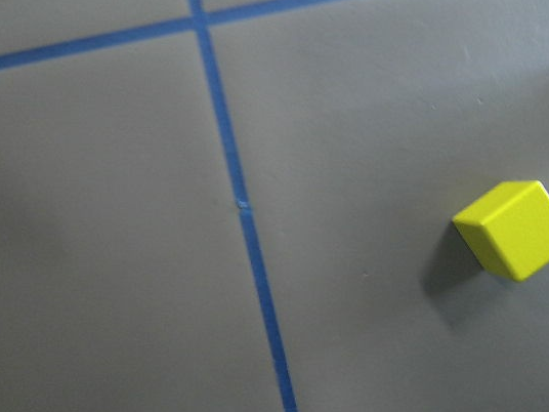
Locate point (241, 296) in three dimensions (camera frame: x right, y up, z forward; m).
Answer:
(-0.024, -0.066, 0.348)

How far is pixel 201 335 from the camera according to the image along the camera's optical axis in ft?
1.14

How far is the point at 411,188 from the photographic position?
0.35 meters

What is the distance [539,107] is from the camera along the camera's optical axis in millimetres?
353

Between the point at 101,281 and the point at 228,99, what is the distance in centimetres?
15.9

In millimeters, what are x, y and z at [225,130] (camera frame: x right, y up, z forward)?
(-35, 55, 348)

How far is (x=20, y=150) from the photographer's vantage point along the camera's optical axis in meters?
0.34

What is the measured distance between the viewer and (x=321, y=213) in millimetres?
350

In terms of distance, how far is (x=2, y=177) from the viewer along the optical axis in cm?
34.4

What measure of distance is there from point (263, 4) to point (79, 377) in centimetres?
30.0

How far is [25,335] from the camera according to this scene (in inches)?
13.55

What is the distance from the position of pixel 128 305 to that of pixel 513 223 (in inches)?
10.66

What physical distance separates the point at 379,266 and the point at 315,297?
5.2cm

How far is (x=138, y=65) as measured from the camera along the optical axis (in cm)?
34.7

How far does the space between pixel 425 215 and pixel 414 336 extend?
91 mm

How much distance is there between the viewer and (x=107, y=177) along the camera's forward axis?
346mm

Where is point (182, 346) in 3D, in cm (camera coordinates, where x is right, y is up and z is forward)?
(-6.6, -10.2, 34.6)

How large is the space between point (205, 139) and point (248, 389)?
0.606 ft
